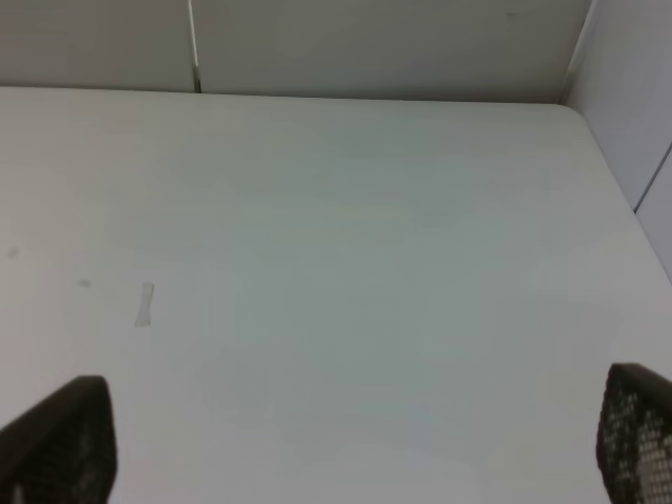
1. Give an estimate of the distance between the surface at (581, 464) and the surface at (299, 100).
453 mm
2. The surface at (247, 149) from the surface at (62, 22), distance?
230 mm
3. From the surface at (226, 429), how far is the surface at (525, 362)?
214 mm
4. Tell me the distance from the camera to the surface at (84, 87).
695 mm
